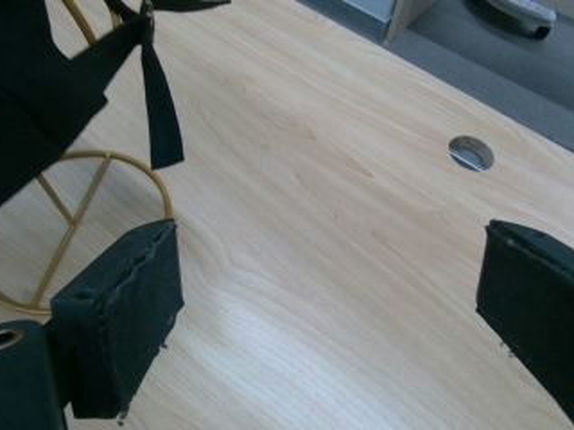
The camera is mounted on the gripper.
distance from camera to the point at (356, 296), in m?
0.318 m
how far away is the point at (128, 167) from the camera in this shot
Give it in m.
0.369 m
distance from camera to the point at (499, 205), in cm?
38.1 cm
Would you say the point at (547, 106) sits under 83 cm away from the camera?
No
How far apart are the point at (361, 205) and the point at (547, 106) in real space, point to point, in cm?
141.1 cm
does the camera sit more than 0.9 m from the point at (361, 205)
No
